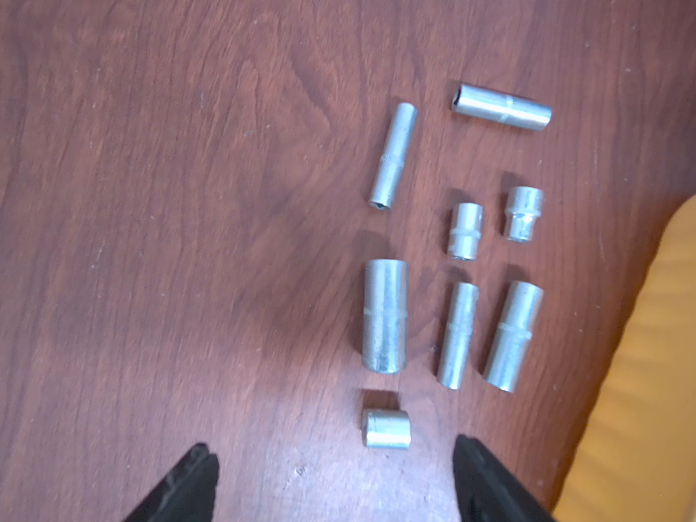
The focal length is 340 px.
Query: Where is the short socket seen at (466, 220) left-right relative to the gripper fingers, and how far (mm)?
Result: right 59 millimeters
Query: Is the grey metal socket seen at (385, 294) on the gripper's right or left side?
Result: right
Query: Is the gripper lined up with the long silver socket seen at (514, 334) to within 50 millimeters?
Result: no
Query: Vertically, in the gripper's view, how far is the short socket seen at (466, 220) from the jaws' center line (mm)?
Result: up 29 millimeters
